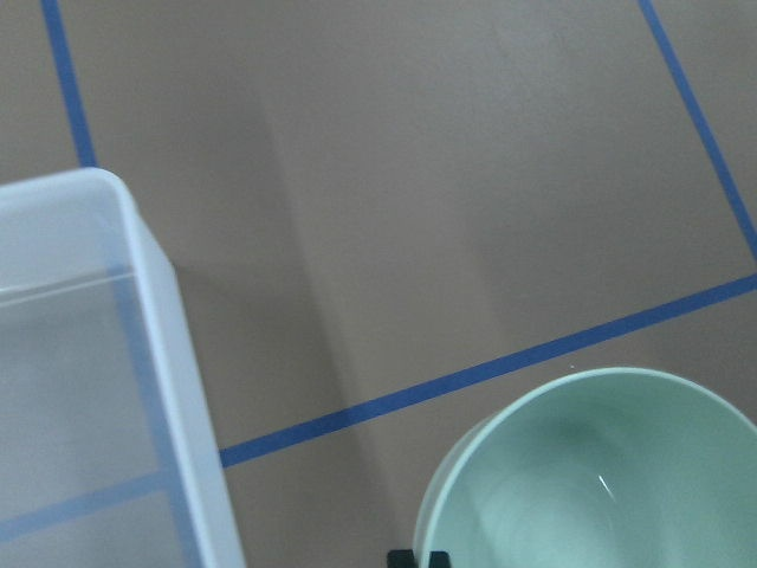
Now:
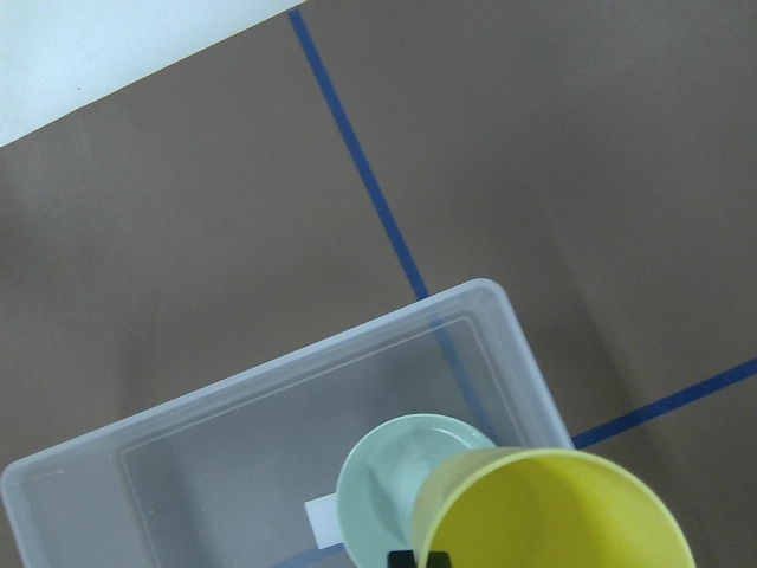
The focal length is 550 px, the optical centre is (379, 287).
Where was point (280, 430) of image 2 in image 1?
out of view
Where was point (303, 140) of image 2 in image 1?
out of view
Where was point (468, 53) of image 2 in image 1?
out of view
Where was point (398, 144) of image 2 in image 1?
out of view
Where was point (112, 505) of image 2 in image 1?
out of view
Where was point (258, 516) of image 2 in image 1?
out of view
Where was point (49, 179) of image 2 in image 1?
out of view
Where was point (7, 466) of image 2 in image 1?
out of view
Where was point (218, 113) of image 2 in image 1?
out of view
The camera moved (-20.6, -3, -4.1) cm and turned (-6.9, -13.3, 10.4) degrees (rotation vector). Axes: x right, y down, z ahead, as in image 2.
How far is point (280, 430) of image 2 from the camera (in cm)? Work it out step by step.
In image 1: out of view, so can't triangulate
Estimated depth ≈ 37.5 cm
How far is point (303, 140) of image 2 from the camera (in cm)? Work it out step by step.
In image 1: out of view, so can't triangulate
Estimated depth ≈ 39.6 cm
